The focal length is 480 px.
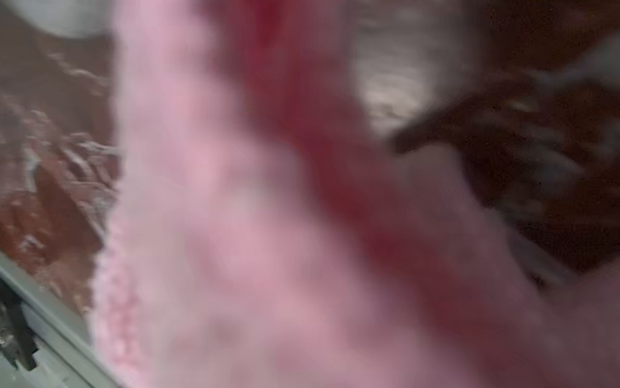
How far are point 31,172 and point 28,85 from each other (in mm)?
47

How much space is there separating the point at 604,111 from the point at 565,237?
2.0 centimetres

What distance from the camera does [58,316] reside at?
0.270m

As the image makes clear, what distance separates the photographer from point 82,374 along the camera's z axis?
287 mm

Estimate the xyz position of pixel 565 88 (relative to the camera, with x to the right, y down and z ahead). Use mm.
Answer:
(35, -14, 69)

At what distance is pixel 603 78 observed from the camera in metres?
0.066

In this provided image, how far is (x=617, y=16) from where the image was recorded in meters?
0.062

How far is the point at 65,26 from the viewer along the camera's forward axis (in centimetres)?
13.4

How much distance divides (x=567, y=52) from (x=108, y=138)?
127 mm

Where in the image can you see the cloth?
(357,294)

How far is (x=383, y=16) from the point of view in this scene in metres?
0.080

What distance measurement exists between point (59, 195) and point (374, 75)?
0.516 feet

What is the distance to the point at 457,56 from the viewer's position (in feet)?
0.248

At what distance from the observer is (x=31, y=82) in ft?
0.535

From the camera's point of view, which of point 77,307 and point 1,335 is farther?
point 1,335

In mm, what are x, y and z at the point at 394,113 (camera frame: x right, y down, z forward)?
(15, -13, 87)

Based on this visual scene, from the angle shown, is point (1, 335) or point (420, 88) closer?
point (420, 88)
